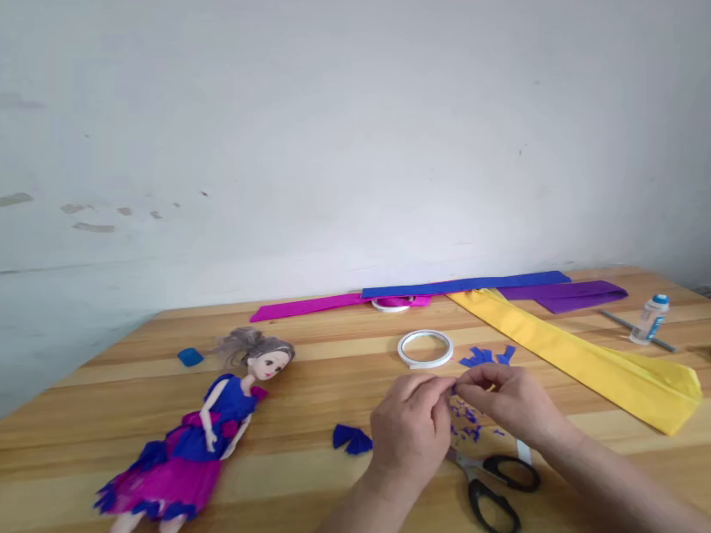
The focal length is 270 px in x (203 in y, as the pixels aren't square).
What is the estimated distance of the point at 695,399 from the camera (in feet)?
0.84

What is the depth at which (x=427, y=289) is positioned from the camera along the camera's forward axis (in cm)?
62.9

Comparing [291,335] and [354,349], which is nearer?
[354,349]

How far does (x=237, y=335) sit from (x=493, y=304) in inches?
18.46

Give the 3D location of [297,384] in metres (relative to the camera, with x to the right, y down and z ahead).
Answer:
(-0.078, 0.230, 0.442)

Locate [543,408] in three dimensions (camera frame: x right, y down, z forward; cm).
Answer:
(16.9, 17.2, 22.1)

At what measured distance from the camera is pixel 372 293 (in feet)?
2.15

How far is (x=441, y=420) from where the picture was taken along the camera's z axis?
10.31 inches

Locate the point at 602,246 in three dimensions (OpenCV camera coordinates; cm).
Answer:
(62.9, -6.7, 57.1)

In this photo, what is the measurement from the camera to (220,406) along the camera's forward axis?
39.1 centimetres

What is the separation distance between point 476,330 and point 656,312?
0.911ft

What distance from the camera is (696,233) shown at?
0.49m

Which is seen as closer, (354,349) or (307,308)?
(354,349)

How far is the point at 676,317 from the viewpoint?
38.8cm

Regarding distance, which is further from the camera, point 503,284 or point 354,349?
point 503,284

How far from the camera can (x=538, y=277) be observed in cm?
58.3

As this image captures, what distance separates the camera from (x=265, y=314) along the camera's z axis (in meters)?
0.68

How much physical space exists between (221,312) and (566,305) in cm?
76.2

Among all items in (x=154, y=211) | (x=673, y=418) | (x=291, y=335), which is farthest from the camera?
(x=154, y=211)

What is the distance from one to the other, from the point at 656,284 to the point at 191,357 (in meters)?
0.96

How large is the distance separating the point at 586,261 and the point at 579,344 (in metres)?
0.38

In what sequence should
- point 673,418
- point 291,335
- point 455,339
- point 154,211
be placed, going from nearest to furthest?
point 673,418 < point 455,339 < point 291,335 < point 154,211

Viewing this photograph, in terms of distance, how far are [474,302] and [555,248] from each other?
303mm
